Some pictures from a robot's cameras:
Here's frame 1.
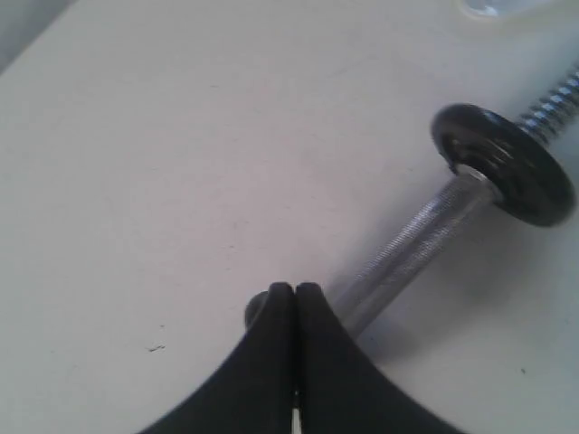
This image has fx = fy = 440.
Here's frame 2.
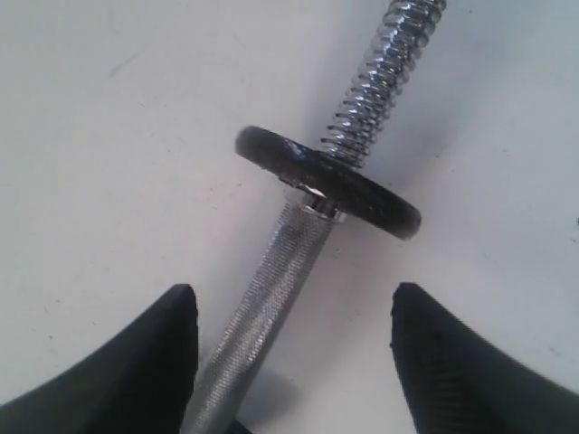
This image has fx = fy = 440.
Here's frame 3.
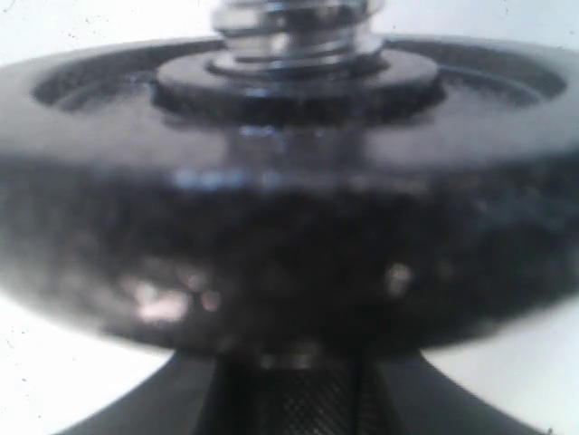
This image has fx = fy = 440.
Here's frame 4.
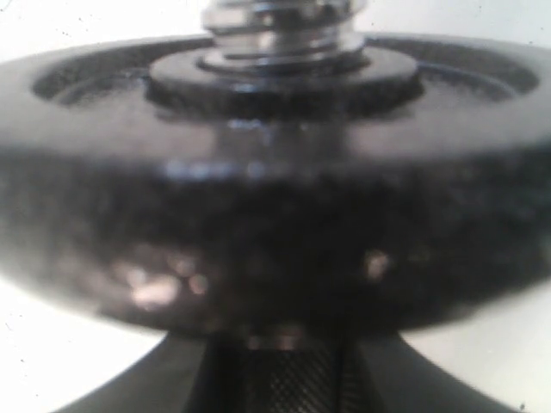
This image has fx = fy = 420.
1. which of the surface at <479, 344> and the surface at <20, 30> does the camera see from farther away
The surface at <20, 30>.
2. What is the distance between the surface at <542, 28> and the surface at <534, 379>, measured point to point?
Approximately 11.5 cm.
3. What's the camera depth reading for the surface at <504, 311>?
Approximately 14.4 cm.
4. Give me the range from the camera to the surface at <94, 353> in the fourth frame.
Approximately 19.7 cm.
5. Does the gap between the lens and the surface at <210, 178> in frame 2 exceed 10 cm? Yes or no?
Yes.
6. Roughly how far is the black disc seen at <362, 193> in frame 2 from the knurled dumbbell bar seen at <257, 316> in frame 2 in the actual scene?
Approximately 7.3 cm.
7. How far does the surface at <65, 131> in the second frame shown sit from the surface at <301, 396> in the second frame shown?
Approximately 22.2 cm.
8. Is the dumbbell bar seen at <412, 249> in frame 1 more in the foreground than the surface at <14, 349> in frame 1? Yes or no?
Yes.
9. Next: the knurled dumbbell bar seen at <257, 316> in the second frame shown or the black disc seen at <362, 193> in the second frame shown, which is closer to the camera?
The black disc.
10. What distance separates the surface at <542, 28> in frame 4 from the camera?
Approximately 13.5 cm.
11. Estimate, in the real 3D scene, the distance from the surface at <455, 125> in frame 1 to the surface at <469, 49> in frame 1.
Approximately 13.9 cm.
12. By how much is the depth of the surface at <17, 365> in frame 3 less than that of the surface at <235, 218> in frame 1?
14.9 cm.
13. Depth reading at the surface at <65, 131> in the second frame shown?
Approximately 29.6 cm.
